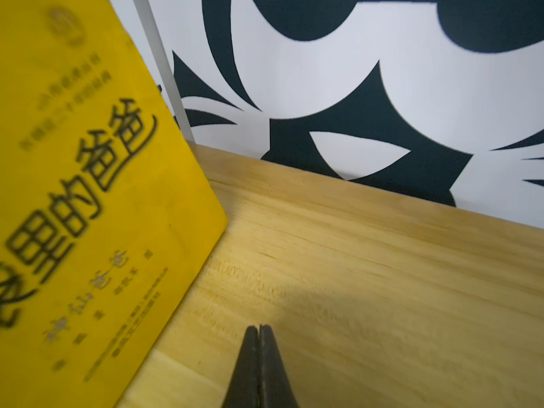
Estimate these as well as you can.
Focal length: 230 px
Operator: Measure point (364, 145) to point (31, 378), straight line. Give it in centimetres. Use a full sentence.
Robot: A string stretched from point (364, 145) to point (31, 378) would measure 32.0 cm.
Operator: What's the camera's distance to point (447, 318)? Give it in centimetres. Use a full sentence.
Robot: Point (447, 318) is at a depth of 11.4 cm.
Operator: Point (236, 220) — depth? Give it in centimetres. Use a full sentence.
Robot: The range from the camera to point (236, 220) is 15.8 cm.
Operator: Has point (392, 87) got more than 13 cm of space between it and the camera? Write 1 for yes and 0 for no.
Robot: 1
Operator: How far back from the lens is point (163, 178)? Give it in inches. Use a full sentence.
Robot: From the lens, point (163, 178) is about 4.2 in away.
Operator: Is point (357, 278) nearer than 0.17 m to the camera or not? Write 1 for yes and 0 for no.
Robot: 1
